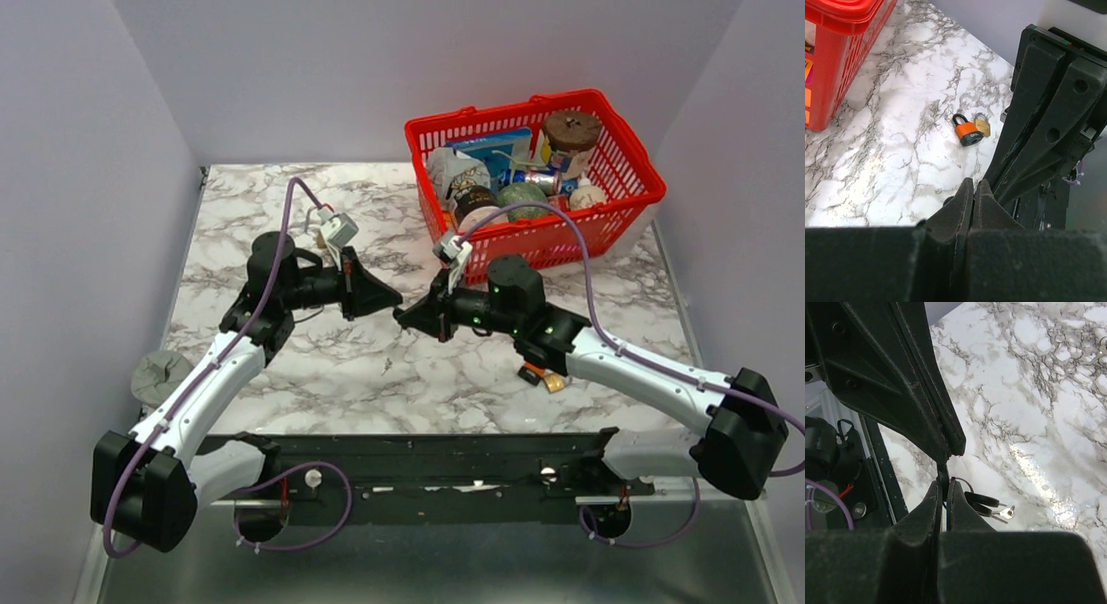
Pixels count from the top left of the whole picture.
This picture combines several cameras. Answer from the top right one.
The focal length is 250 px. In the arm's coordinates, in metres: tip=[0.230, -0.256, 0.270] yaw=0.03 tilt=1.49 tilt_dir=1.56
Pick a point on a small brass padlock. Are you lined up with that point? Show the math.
Small brass padlock: pixel (982, 125)
Spot straight below the gripper: (890, 261)
Offset right in the image ≈ 0.129 m
Offset up in the image ≈ 0.287 m
Image right, in the arm's axes = (cos(yaw), sin(yaw)) = (cos(0.03), sin(0.03)) = (1.000, 0.030)
Image up, in the arm's axes = (-sin(yaw), cos(yaw)) = (-0.030, 1.000)
Move = offset right * image right + offset up * image up = 0.129 * (1.000, 0.030) + 0.287 * (-0.030, 1.000) = (0.120, 0.291) m
Goal = tip + move = (0.230, -0.256) + (0.120, 0.291) = (0.350, 0.035) m
Distance to move = sqrt(0.120^2 + 0.291^2) = 0.315 m
Lined up (within 0.02 m)? 0.315 >= 0.02, so no
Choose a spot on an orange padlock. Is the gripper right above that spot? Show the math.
Orange padlock: pixel (968, 131)
Spot straight below the gripper: (890, 261)
Offset right in the image ≈ 0.091 m
Offset up in the image ≈ 0.246 m
Image right, in the arm's axes = (cos(yaw), sin(yaw)) = (cos(0.03), sin(0.03)) = (1.000, 0.030)
Image up, in the arm's axes = (-sin(yaw), cos(yaw)) = (-0.030, 1.000)
Move = offset right * image right + offset up * image up = 0.091 * (1.000, 0.030) + 0.246 * (-0.030, 1.000) = (0.084, 0.249) m
Goal = tip + move = (0.230, -0.256) + (0.084, 0.249) = (0.314, -0.007) m
Distance to move = sqrt(0.084^2 + 0.249^2) = 0.263 m
Lined up (within 0.02 m)? 0.263 >= 0.02, so no
